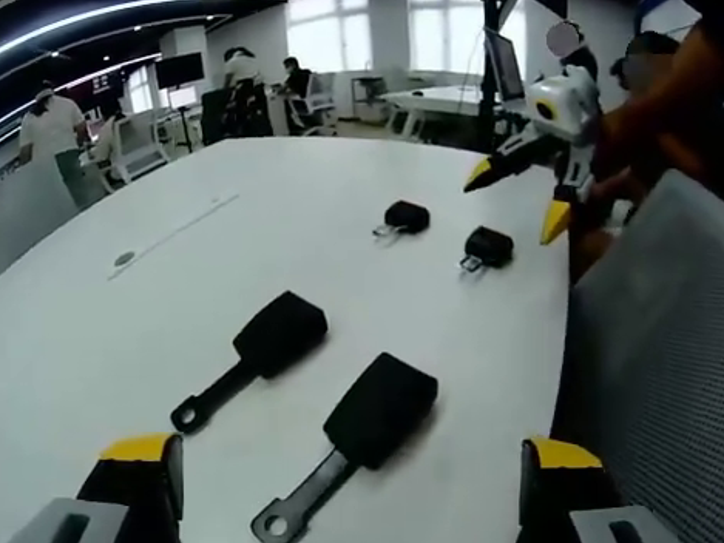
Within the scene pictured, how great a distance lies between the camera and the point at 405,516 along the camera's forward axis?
0.516ft

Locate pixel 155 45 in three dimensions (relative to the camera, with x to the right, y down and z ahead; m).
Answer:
(-4.049, -4.613, 4.384)

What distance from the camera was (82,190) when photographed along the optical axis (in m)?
1.733

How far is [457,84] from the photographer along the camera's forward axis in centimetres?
375.8

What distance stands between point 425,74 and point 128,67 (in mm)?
5935

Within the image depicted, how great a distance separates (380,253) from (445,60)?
4.480m

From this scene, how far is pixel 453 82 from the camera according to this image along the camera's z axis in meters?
3.773

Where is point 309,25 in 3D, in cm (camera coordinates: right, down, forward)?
(-78.2, -396.6, 410.8)

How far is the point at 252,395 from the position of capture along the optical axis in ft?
0.773

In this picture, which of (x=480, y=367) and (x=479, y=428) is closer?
(x=479, y=428)

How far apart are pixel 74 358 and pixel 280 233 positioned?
0.321 metres

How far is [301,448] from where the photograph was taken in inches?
7.83

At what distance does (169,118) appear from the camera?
3216mm

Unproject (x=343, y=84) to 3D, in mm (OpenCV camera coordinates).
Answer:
(-251, -2867, 4401)

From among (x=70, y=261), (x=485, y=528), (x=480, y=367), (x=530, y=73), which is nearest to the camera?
(x=485, y=528)

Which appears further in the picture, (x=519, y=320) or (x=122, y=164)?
(x=122, y=164)

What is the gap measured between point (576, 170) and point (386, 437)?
321 millimetres

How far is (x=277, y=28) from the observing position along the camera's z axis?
433.3cm

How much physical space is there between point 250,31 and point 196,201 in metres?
6.040

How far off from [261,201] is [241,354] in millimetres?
358

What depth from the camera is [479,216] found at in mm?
449

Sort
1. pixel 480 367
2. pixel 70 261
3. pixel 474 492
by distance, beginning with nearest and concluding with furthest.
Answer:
pixel 474 492
pixel 480 367
pixel 70 261
